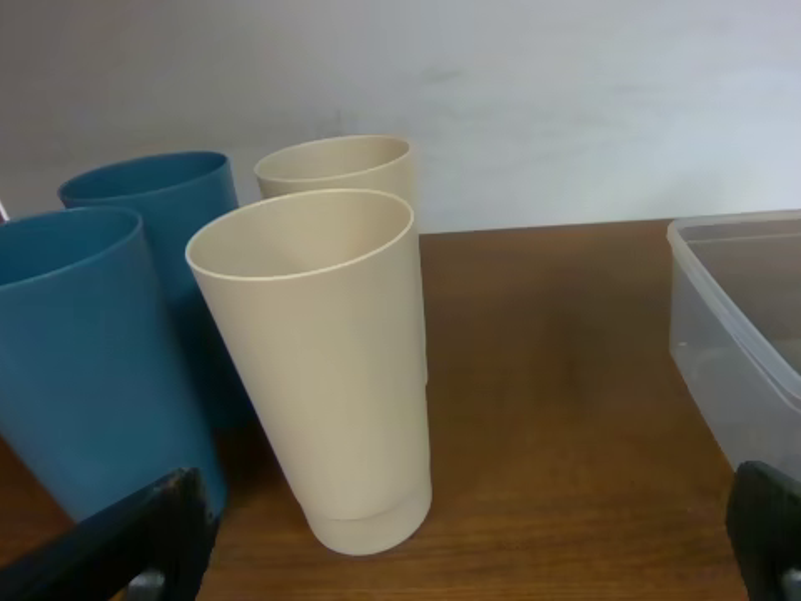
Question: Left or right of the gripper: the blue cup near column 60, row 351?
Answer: Left, as far as I can tell.

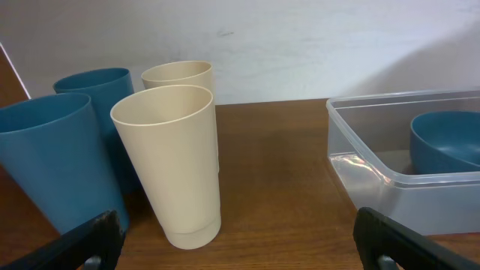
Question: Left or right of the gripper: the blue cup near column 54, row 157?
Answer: Left, as far as I can tell.

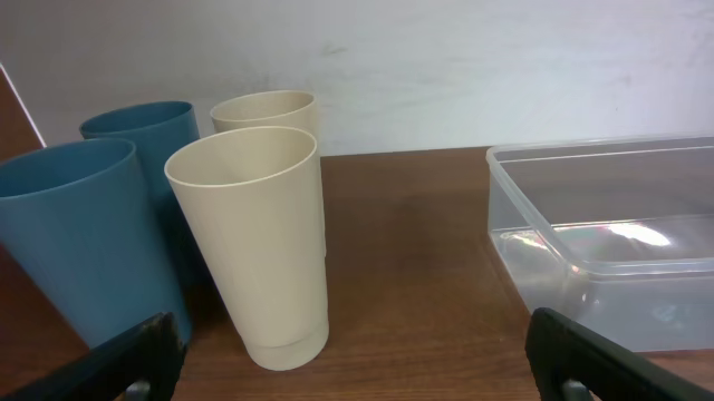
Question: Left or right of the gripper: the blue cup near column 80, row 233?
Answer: Left, as far as I can tell.

